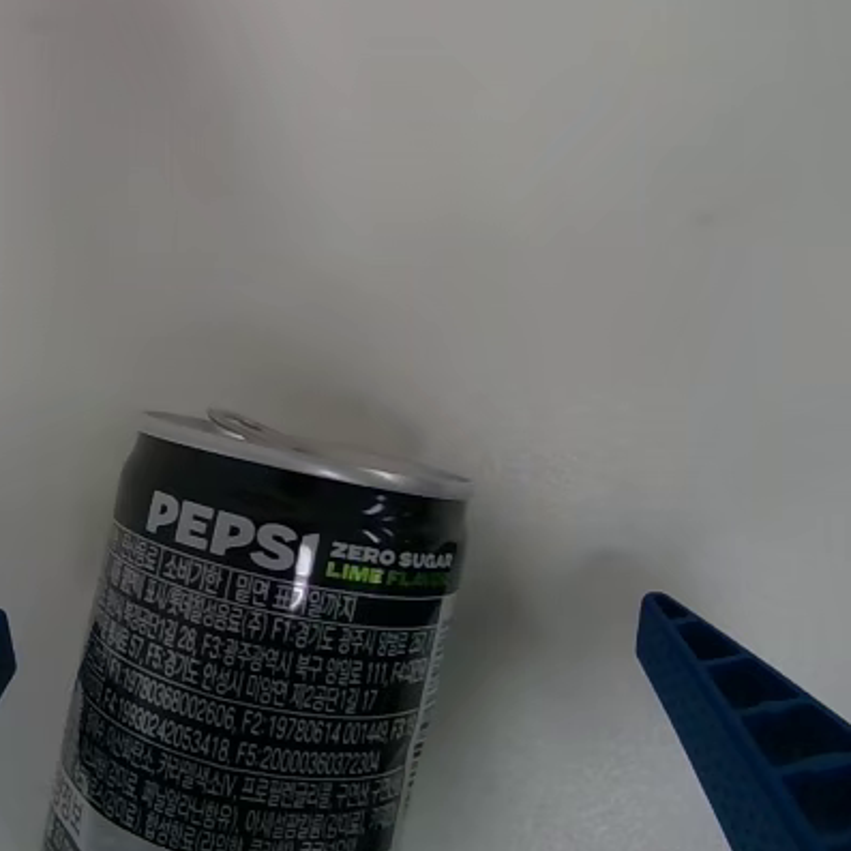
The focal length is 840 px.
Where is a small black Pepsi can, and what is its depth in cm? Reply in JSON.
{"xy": [251, 749], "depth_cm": 10.3}
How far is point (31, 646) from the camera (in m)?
0.149
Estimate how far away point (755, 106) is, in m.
0.154
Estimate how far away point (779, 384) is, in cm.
14.9
